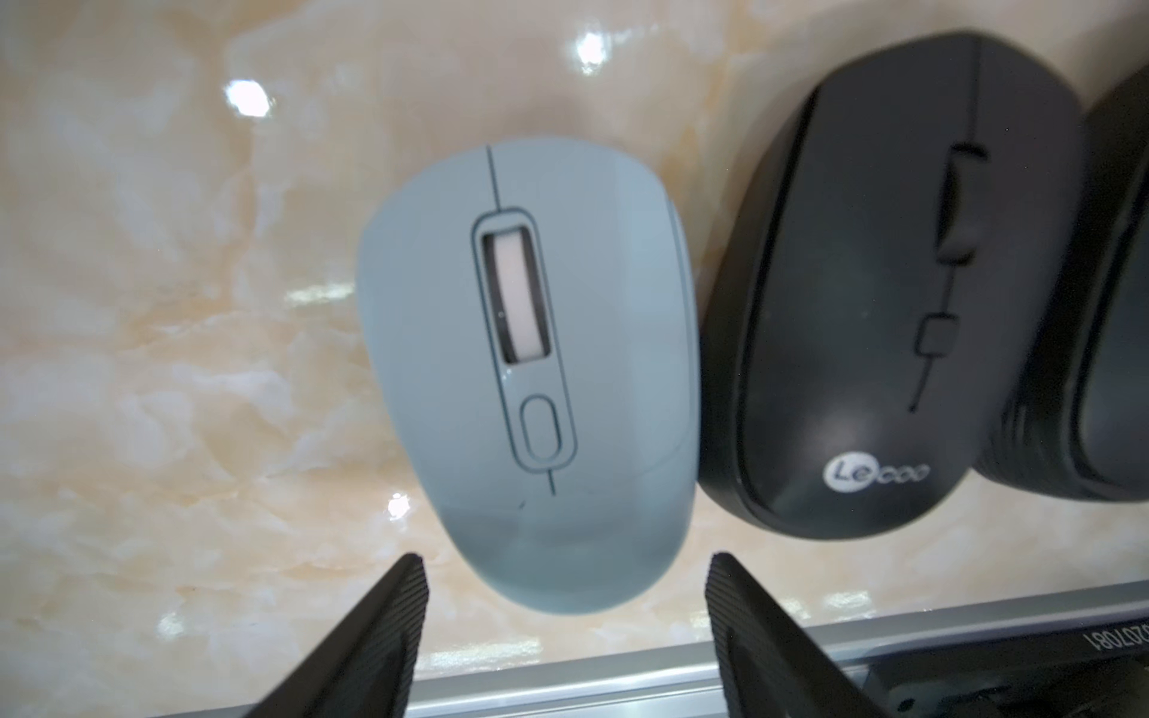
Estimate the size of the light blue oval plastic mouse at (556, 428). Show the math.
True span ≈ 8.5 cm
Edges: (491, 145), (598, 610)
Apparent span = √((598 − 491)² + (610 − 145)²) = 477 px
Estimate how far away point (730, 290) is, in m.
0.077
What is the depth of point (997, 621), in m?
0.160
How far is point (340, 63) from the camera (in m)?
0.070
